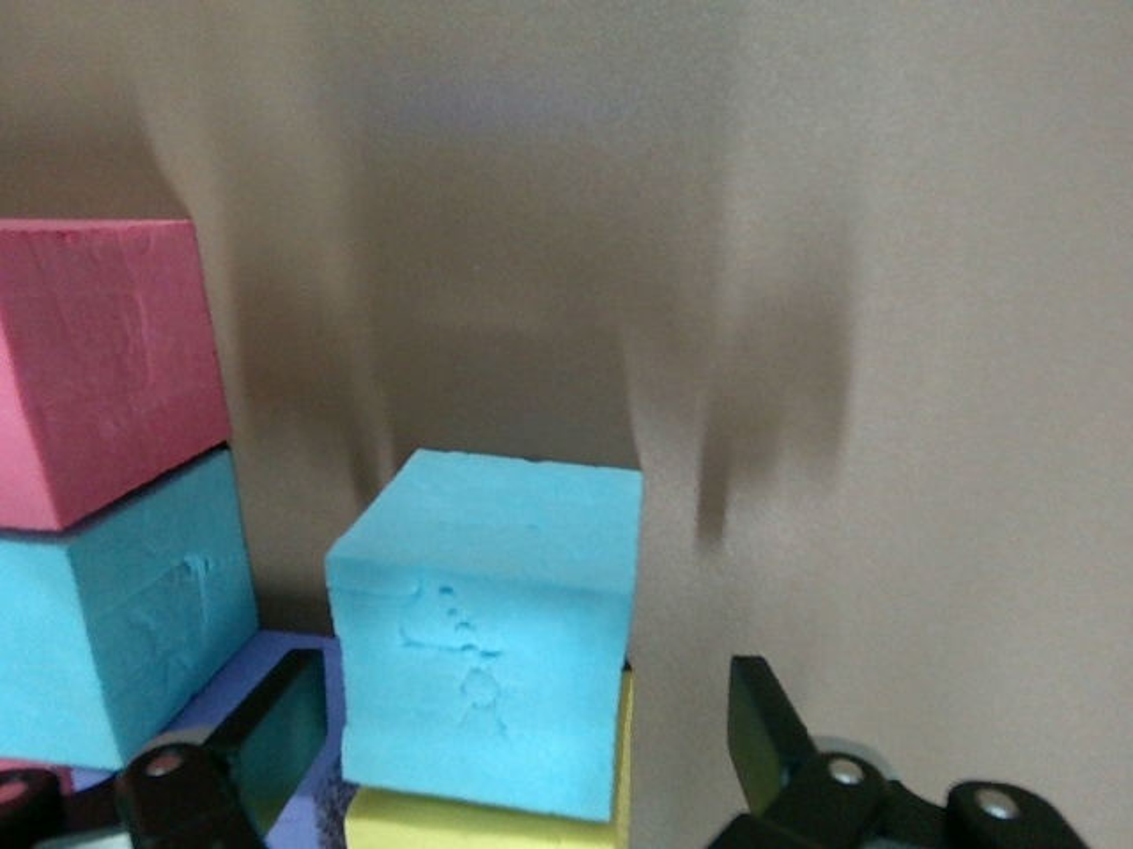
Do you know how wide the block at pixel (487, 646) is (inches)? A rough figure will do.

2 in

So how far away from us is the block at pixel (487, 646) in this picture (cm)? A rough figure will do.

13 cm

